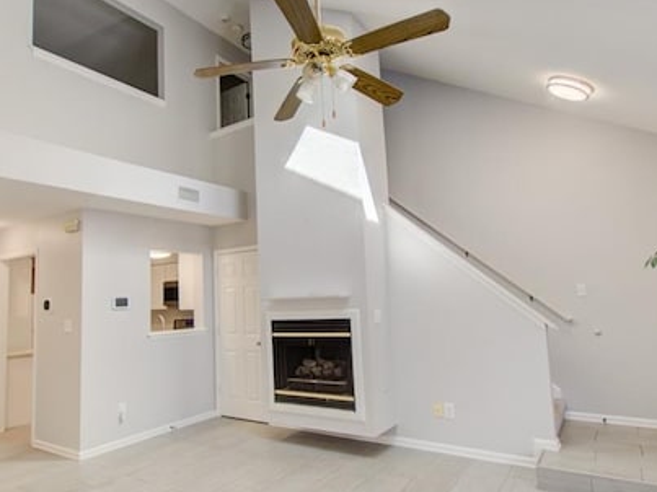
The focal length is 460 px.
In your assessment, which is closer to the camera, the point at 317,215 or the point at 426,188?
the point at 317,215

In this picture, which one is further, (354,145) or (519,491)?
(354,145)

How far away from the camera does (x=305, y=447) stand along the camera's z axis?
4.43 metres

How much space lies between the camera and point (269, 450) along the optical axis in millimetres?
4336

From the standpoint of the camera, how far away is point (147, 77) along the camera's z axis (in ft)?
18.4

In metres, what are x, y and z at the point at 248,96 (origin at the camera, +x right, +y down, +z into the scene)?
(-1.18, -2.15, 6.55)

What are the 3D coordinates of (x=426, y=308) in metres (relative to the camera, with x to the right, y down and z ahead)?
(0.90, 0.59, 4.37)

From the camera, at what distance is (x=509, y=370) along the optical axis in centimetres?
400

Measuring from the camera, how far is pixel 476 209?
5254 millimetres

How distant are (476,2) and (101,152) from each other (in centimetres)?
354

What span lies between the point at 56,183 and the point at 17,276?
3.49 metres

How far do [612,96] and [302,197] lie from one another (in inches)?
106

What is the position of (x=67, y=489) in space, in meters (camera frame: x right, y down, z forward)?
(-2.07, 1.93, 3.41)

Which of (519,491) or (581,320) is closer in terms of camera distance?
(519,491)

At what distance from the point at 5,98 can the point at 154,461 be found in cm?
344

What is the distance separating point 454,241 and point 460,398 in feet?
6.03

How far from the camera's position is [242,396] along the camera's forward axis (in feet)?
18.1

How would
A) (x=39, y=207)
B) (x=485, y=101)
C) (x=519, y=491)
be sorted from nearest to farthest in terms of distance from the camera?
(x=519, y=491), (x=39, y=207), (x=485, y=101)

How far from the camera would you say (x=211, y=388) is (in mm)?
5640

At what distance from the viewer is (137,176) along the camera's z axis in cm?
421

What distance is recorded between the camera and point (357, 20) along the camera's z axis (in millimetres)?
4515

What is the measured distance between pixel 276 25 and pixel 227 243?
2.60 metres

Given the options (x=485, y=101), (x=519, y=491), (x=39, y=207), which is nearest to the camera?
(x=519, y=491)
